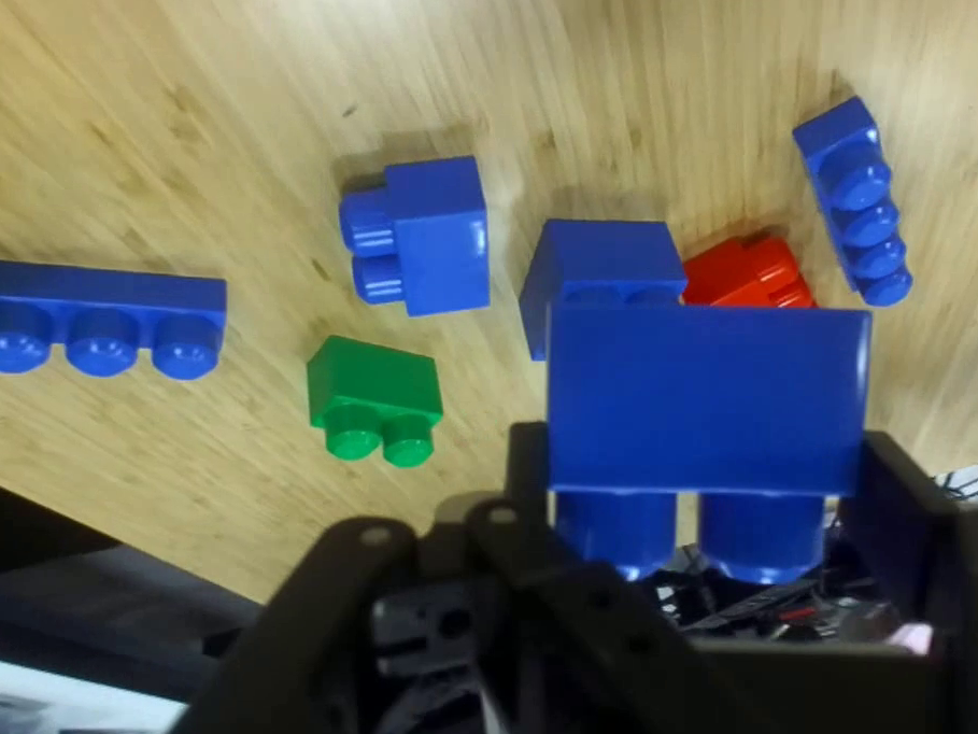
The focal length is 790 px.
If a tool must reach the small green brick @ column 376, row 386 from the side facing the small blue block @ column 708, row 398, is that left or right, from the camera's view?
right
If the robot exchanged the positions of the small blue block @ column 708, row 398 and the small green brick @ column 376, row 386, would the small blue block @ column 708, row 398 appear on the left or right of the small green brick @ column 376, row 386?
left
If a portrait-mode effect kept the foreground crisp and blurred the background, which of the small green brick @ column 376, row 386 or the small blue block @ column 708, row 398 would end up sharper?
the small blue block
